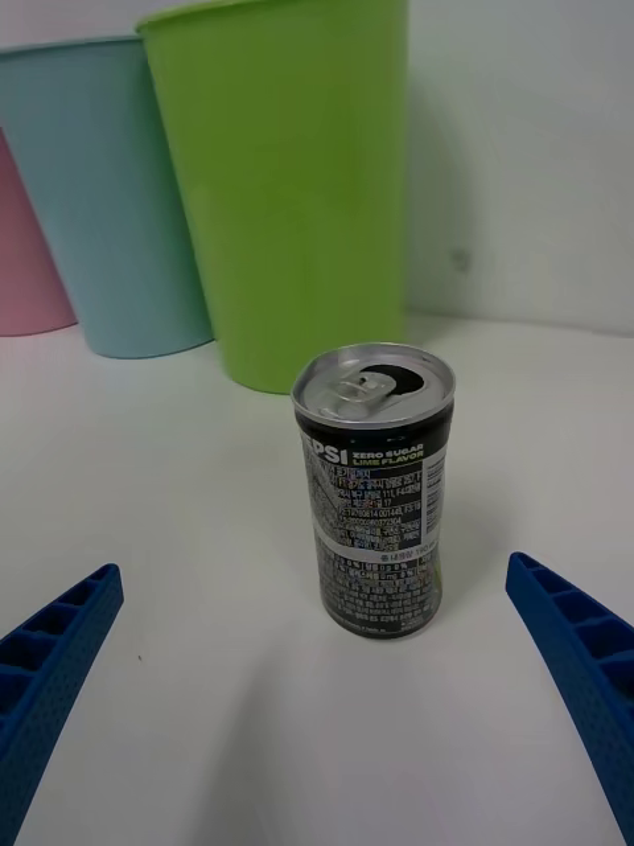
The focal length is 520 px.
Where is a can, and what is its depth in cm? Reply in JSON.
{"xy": [373, 439], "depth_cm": 14.8}
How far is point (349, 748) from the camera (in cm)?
16.9
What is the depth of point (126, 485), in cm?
29.8
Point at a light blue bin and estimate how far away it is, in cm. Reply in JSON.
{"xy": [91, 146], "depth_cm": 34.7}
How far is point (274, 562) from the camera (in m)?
0.239
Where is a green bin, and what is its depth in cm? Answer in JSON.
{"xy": [289, 153], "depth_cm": 27.9}
